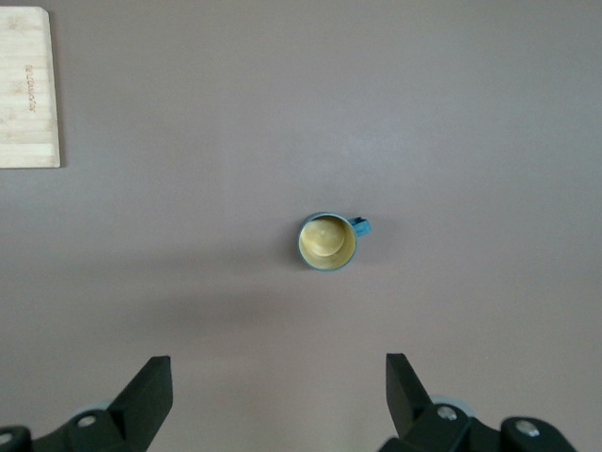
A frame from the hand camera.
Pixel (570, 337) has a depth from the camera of 62 cm.
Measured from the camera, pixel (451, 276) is 61 cm away.
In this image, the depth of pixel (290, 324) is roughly 61 cm.
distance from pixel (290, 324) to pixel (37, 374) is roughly 44 cm
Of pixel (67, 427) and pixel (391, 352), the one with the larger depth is pixel (391, 352).
